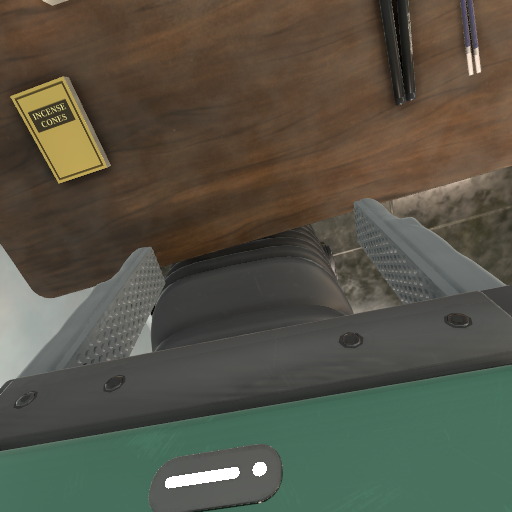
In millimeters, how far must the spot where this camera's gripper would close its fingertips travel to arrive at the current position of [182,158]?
242

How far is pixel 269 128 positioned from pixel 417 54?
166 millimetres

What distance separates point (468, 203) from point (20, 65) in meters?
1.30

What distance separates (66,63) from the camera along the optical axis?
346 millimetres

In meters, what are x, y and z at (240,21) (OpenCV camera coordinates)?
(-0.015, -0.231, 0.332)

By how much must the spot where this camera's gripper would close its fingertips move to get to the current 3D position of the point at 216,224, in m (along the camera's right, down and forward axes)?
(-0.049, -0.033, 0.234)

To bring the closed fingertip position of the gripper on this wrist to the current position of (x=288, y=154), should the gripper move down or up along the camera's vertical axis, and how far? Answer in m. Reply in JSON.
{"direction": "up", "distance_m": 0.110}

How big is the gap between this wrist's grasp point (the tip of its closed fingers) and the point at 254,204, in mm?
231

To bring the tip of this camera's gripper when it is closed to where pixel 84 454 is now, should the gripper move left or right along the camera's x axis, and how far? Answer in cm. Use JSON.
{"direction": "left", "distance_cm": 2.8}

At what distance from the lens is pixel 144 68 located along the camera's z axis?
0.35 meters

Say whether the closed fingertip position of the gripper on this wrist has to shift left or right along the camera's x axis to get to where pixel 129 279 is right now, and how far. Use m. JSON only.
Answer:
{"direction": "left", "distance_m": 0.057}

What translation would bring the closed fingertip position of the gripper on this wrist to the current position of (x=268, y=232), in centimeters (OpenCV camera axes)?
(1.7, -2.3, 23.9)

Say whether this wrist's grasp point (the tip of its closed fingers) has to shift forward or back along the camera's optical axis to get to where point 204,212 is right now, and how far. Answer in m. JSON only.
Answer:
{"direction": "forward", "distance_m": 0.228}

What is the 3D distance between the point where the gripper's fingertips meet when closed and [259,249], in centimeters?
29.4

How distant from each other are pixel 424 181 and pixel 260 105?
21.2cm

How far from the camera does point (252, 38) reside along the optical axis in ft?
1.11

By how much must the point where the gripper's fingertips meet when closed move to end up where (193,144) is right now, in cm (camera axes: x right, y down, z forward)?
(-7.0, -11.9, 19.4)

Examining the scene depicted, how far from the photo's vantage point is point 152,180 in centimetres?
39.6

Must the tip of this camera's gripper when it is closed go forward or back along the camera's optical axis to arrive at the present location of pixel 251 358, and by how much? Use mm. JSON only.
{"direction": "back", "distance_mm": 117}

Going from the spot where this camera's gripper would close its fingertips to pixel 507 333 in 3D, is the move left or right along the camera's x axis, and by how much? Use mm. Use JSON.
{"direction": "right", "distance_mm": 45}
